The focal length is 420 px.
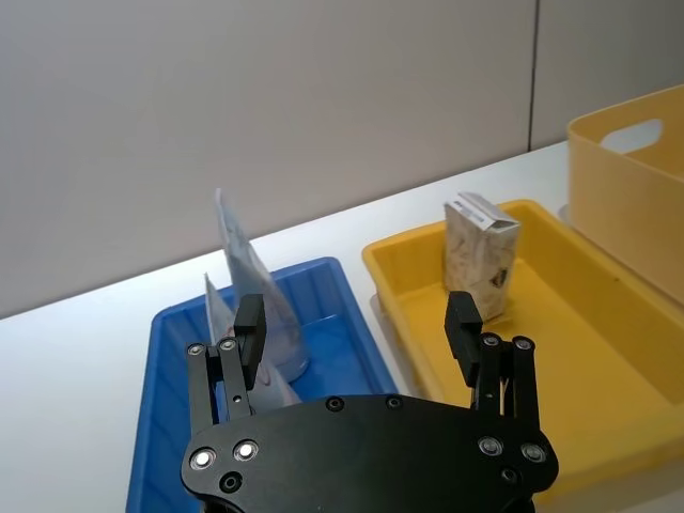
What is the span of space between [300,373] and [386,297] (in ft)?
0.364

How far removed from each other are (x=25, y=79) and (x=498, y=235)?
46.6 cm

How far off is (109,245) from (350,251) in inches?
12.00

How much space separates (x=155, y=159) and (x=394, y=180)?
32.4 centimetres

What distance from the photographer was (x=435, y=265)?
1.484ft

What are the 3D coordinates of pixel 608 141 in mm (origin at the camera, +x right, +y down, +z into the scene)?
(453, -197, 704)

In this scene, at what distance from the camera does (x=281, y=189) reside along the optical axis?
56.5cm

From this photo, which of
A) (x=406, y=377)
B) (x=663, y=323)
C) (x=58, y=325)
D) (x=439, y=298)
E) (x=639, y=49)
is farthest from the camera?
(x=639, y=49)

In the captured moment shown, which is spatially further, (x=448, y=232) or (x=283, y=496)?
(x=448, y=232)

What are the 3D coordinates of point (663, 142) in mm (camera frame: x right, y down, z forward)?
(386, -138, 499)

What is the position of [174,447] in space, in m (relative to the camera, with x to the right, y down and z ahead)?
(-0.135, 0.154, 0.339)

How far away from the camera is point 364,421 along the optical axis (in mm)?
121

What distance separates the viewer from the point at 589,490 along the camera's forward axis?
28.7 centimetres

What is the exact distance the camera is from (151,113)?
1.514 feet

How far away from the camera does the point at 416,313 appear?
437mm

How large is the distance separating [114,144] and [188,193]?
9.7cm

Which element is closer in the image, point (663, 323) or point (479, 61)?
point (663, 323)

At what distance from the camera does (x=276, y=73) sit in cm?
48.2

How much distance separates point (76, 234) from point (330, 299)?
1.055ft

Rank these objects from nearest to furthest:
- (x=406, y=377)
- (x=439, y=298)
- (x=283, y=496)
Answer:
(x=283, y=496)
(x=406, y=377)
(x=439, y=298)

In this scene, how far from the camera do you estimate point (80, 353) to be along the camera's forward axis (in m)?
0.482

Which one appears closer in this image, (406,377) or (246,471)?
(246,471)

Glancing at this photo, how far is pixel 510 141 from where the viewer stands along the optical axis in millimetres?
655
